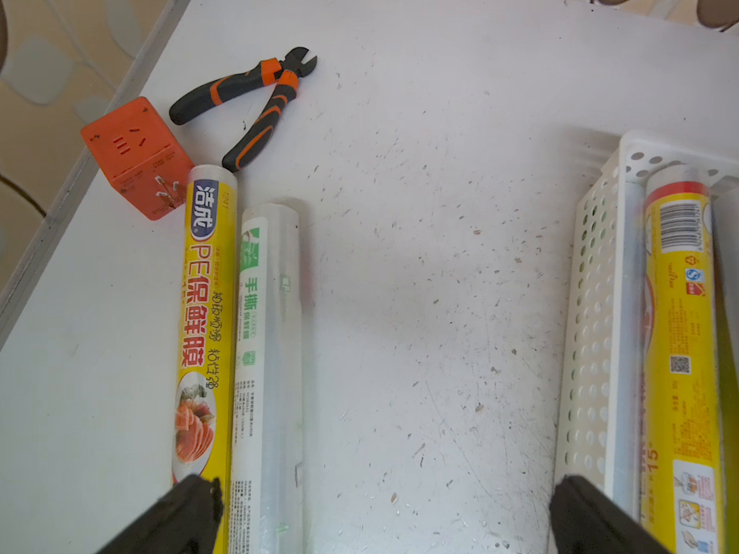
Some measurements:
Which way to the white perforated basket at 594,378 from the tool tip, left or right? right
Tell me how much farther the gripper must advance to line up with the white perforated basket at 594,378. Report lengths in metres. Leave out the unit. 0.135
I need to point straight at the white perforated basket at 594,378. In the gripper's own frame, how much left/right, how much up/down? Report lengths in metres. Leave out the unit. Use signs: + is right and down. [0.147, 0.076]
